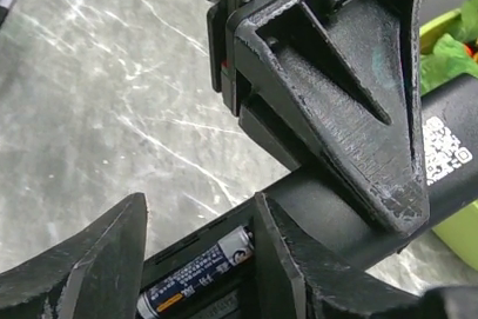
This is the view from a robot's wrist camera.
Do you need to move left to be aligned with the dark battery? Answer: No
